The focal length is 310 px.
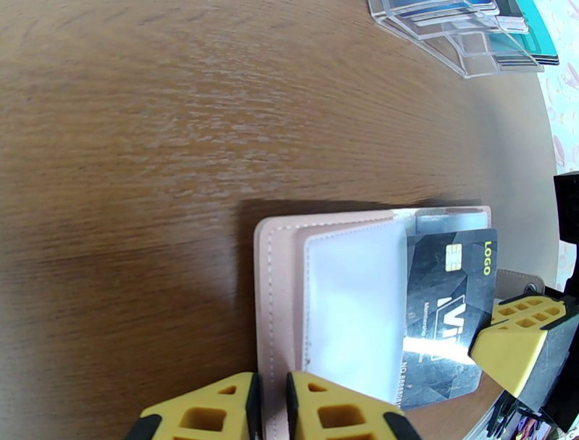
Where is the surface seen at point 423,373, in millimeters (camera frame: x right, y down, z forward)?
(63, 62, 108)

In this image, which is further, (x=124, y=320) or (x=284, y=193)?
(x=284, y=193)

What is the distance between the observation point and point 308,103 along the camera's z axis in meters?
0.094

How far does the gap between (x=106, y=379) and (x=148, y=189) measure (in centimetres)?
5.5

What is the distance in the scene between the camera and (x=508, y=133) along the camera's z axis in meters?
0.182

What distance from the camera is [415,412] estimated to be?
0.134 meters

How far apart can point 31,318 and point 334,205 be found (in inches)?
3.93

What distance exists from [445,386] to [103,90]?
0.173 metres

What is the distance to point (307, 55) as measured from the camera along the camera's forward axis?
94mm

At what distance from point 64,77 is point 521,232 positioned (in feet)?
0.991

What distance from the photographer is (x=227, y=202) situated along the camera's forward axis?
3.28 inches

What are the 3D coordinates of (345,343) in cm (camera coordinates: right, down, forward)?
(2.4, 4.0, 9.7)

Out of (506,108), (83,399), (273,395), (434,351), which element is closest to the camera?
(83,399)

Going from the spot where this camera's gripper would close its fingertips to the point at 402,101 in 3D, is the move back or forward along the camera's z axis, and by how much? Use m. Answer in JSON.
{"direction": "forward", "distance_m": 0.026}

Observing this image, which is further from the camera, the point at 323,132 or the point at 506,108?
the point at 506,108

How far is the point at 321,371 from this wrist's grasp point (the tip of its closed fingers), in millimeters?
13

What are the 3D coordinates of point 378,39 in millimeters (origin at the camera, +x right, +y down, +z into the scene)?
(46, -85, 111)

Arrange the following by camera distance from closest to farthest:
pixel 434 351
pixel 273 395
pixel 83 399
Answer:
pixel 83 399, pixel 273 395, pixel 434 351

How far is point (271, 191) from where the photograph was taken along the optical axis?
8.9 centimetres

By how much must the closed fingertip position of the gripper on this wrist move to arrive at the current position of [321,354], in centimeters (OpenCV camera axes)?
(1.3, -0.7, 0.3)

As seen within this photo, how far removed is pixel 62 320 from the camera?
62 mm

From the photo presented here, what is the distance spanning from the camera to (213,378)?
8.2cm

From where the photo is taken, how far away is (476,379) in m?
0.108

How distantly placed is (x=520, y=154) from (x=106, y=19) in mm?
299

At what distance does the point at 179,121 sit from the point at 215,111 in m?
0.011

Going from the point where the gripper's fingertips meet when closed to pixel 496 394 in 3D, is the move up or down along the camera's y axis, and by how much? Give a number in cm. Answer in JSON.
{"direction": "down", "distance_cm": 12.2}
